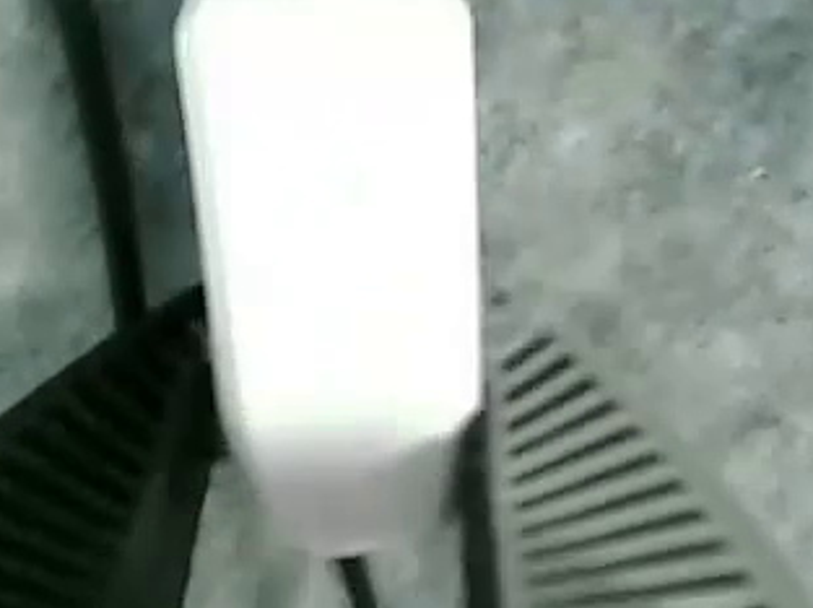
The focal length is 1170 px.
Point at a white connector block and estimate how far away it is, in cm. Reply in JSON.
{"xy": [323, 35], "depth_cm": 8.8}
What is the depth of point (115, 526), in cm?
9.5
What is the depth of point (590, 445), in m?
0.098
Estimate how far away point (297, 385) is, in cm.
10.0
